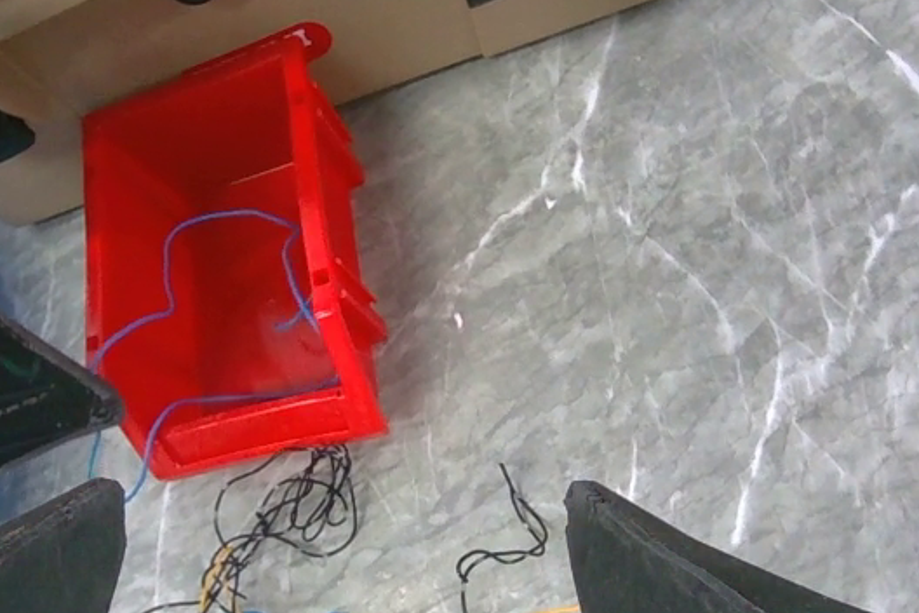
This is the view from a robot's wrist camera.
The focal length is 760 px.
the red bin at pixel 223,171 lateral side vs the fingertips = left
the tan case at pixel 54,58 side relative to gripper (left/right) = left
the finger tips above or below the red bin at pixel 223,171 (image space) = below
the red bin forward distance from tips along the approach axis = 283 mm
